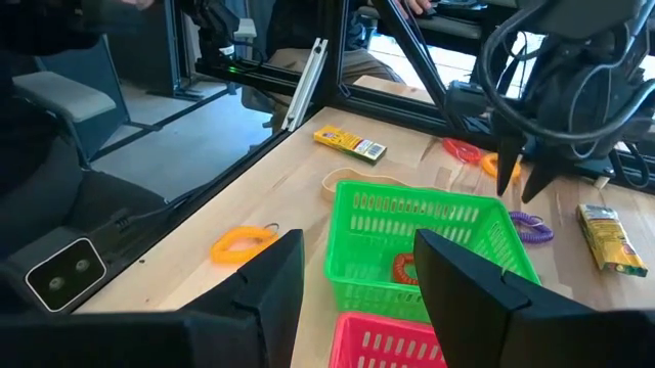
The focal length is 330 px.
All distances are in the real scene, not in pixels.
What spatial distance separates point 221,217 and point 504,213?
0.879 feet

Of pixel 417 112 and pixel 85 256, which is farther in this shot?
pixel 417 112

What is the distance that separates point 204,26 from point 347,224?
489mm

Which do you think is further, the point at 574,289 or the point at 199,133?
the point at 199,133

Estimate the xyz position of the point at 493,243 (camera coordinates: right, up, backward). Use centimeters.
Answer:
(14.0, -5.3, -29.1)

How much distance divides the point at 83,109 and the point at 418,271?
2.875 feet

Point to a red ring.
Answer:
[406,268]

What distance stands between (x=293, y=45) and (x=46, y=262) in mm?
1240

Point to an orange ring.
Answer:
(244, 243)

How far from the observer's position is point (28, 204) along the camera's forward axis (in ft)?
1.726

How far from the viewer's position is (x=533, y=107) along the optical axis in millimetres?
269

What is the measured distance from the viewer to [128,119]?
2.192m

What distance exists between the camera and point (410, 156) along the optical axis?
46.1 centimetres

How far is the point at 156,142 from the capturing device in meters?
2.000

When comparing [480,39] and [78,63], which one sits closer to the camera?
[480,39]

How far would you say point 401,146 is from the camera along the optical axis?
0.479 m

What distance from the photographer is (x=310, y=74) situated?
0.503 meters

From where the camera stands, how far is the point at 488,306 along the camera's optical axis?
0.214ft

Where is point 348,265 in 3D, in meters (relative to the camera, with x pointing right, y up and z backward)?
(0.013, -0.075, -0.301)
